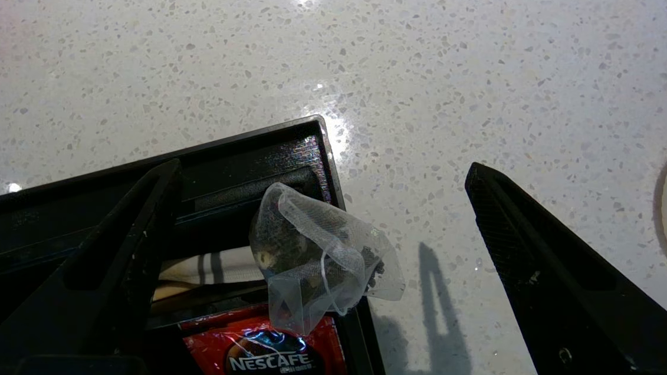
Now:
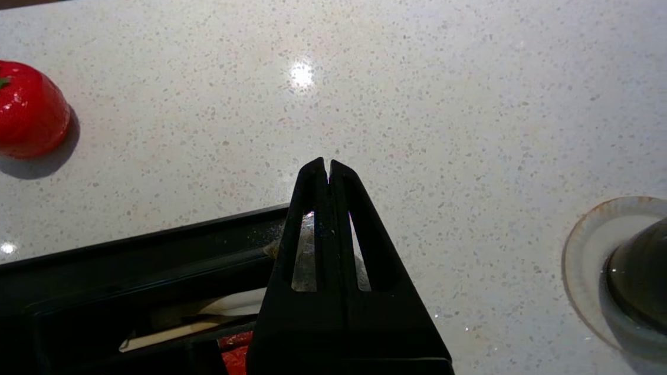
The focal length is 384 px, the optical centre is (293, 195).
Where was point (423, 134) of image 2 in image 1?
[464, 22]
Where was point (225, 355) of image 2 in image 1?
[188, 340]
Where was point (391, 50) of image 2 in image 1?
out of view
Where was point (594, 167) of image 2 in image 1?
out of view
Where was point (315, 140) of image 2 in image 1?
[311, 36]
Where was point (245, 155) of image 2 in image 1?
[218, 62]
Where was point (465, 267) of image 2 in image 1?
hidden
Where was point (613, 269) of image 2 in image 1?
out of view
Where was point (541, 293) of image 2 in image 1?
[622, 238]
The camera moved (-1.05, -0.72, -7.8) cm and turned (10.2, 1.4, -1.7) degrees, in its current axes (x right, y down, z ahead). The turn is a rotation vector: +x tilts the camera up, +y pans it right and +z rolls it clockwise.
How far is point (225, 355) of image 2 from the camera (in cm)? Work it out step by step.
In image 1: (188, 340)
Lens distortion: small
With the camera's turn undone = (188, 340) rotated by (-10.2, -1.4, 1.7) degrees = (162, 422)
Parallax in y = 422 − 355 = 67 px
Pixels from centre = 422 − 195 = 227 px
Depth = (focal length × move down − pixels from centre × move ahead) / parallax = (384 × (-0.72) − 227 × (-7.8)) / 67 = (-276.48 − (-1770.6)) / 67 = 1494.12 / 67 = 22.3 cm
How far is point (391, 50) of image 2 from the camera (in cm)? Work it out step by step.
In image 1: out of view, so can't triangulate
Depth by eye ≈ 34.7 cm
